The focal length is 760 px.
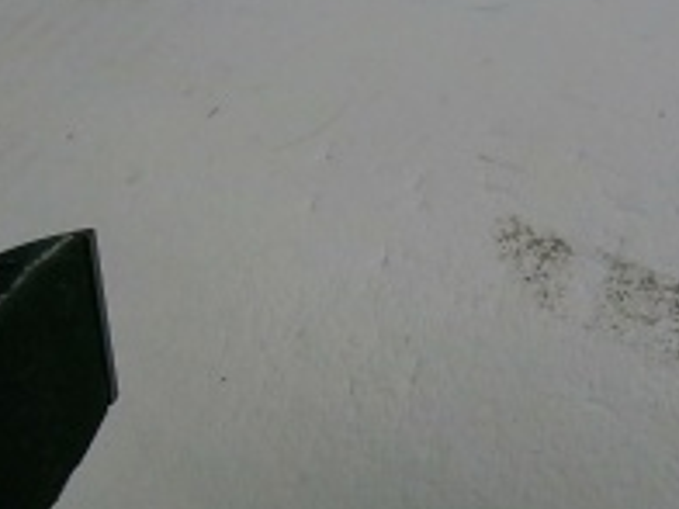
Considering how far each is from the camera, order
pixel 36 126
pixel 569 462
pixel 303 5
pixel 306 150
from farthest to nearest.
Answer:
pixel 303 5 > pixel 36 126 > pixel 306 150 > pixel 569 462

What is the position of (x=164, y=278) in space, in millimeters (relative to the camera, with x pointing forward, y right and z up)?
(193, -44, -6)

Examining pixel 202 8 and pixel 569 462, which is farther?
pixel 202 8

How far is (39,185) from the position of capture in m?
0.220

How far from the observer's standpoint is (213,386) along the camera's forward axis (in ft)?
0.562

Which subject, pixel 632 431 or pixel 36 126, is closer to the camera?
pixel 632 431

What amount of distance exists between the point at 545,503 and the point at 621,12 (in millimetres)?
164

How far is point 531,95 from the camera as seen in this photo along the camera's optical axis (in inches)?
8.54

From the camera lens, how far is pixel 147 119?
0.233 metres

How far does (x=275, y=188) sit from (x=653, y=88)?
11.2 cm

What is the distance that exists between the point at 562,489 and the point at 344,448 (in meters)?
0.044

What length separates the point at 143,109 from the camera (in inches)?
9.30

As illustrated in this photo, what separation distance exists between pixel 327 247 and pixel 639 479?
0.295 ft

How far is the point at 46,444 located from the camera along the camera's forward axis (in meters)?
0.078

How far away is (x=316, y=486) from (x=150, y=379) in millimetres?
48

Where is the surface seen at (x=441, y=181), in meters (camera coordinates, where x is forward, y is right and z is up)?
(0.201, 0.028, 0.020)

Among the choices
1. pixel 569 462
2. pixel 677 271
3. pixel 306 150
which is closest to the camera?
pixel 569 462

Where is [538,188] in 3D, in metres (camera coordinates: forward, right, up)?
(0.194, 0.052, 0.017)

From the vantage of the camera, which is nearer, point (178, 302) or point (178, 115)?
point (178, 302)

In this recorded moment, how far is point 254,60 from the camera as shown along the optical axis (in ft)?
0.803

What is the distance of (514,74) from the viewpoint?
0.732 ft

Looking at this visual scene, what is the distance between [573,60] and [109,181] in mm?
142

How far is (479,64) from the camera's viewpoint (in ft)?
0.749
